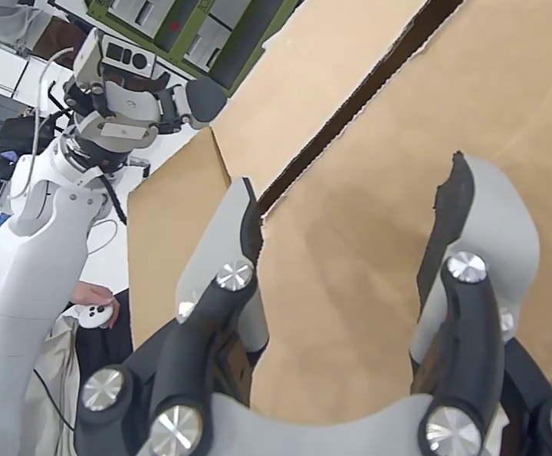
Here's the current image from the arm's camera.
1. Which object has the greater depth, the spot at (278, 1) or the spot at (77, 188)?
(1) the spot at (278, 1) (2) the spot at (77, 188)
(1)
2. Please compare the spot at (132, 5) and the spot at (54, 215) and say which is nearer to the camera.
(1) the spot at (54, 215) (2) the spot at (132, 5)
(1)
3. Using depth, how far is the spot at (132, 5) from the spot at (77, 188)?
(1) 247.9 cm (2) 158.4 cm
(2)
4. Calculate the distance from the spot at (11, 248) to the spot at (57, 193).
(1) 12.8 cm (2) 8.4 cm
(2)
